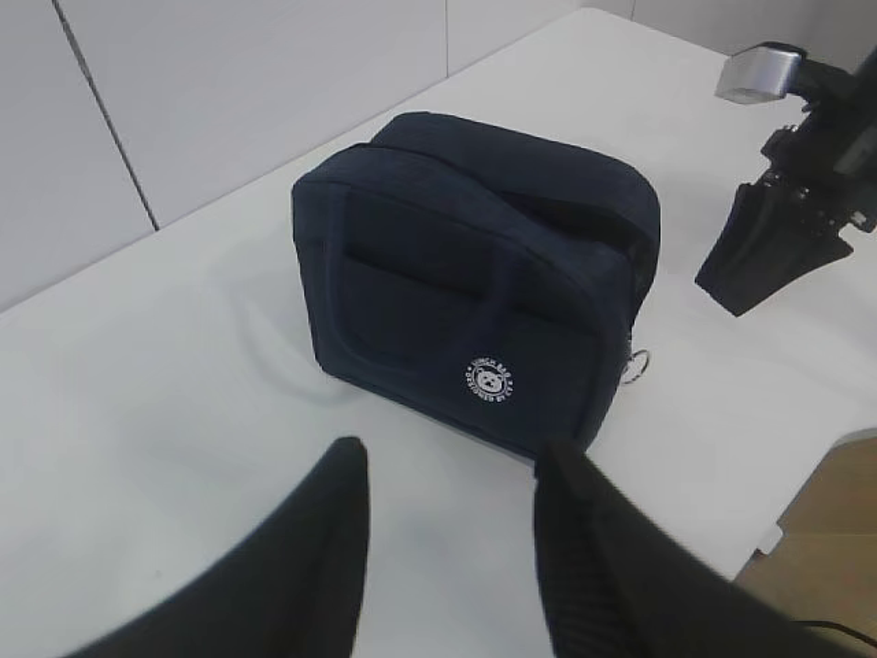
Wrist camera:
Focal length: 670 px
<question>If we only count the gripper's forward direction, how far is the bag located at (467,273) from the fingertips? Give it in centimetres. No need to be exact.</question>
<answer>26</answer>
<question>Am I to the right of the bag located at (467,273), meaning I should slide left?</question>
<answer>Nope</answer>
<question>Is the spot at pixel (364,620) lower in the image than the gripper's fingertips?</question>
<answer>Yep</answer>
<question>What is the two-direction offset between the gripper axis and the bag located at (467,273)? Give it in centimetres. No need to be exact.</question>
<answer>right 1, down 4</answer>
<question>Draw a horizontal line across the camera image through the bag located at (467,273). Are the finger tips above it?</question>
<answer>Nope</answer>
